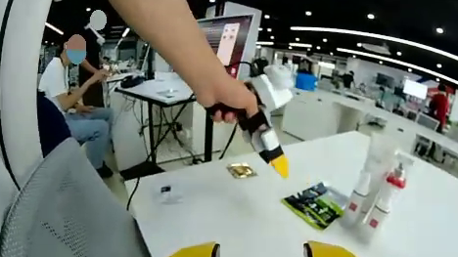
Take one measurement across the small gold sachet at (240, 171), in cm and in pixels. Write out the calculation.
Real size ≈ 6.4 cm
Edges: (228, 171), (253, 171)
Size in pixels = 253 − 228 = 25 px
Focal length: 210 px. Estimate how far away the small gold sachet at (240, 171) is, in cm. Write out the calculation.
Distance = focal length × real size ÷ size in pixels = 210 × 6.4 ÷ 25 = 53.8 cm
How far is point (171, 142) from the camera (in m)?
2.26
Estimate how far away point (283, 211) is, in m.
0.39
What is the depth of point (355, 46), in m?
4.62
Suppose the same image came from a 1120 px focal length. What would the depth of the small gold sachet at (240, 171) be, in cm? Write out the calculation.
Distance = focal length × real size ÷ size in pixels = 1120 × 6.4 ÷ 25 = 286.7 cm
